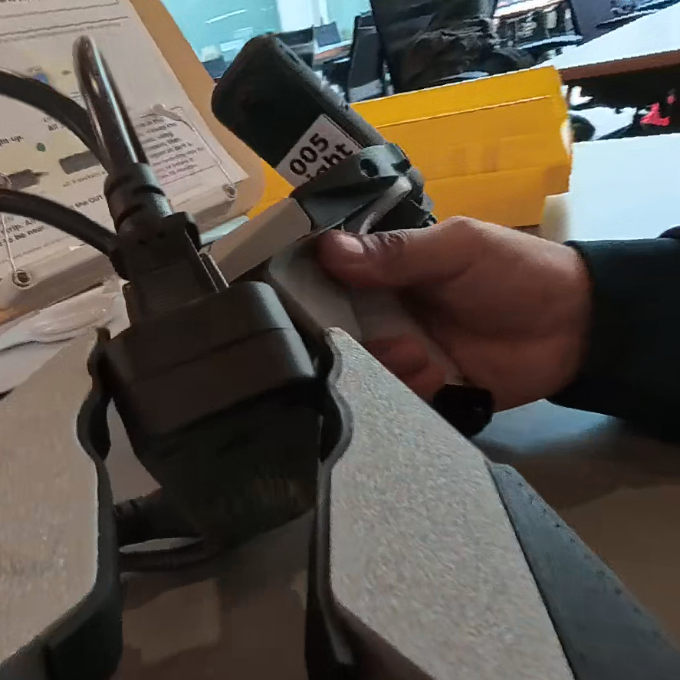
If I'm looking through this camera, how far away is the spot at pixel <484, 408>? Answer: About 28.2 cm.
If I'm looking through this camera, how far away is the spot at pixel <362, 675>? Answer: About 6.9 cm.
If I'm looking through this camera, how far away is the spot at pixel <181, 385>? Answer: About 11.1 cm.
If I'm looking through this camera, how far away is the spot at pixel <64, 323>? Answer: About 51.1 cm.
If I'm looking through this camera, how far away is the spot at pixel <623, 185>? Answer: About 65.2 cm.
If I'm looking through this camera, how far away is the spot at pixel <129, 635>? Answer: About 21.3 cm.
